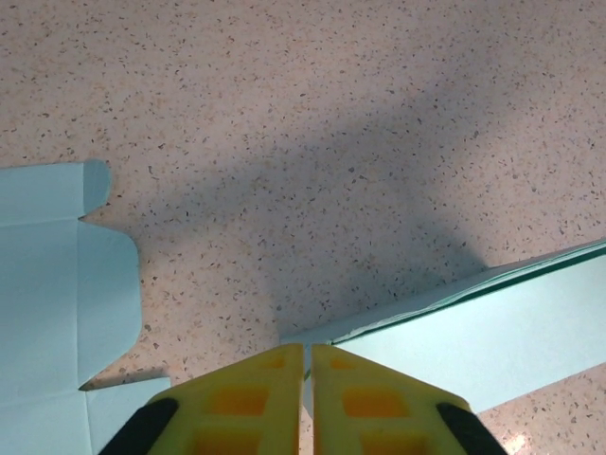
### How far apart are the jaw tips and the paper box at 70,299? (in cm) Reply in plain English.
The distance separating the paper box at 70,299 from the fingertips is 18.6 cm.

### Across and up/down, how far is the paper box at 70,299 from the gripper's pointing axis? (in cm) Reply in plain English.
To line the gripper up with the paper box at 70,299 in its own frame, it should move 14.1 cm to the left and 6.3 cm down.

